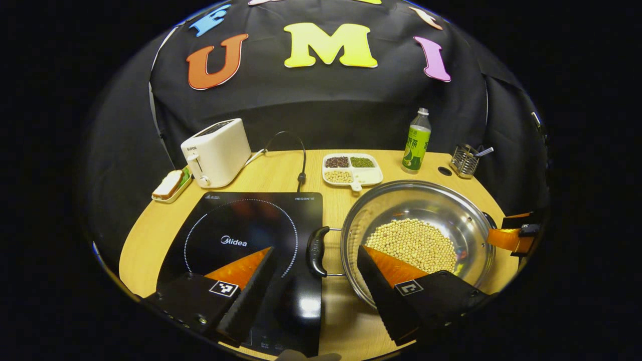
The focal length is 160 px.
Which is nearer in depth, the spot at pixel (x=319, y=162) or the spot at pixel (x=305, y=286)?
Answer:
the spot at pixel (x=305, y=286)
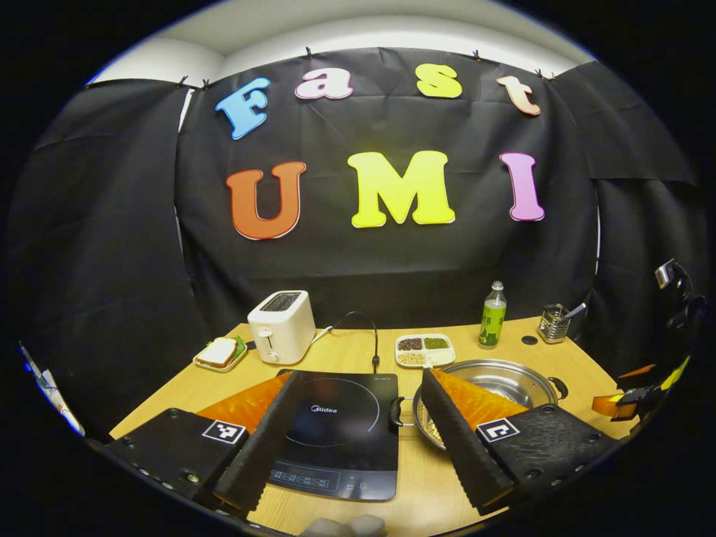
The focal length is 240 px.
Which is nearer in depth, the spot at pixel (x=424, y=366) or the spot at pixel (x=265, y=419)?
Answer:
the spot at pixel (x=265, y=419)
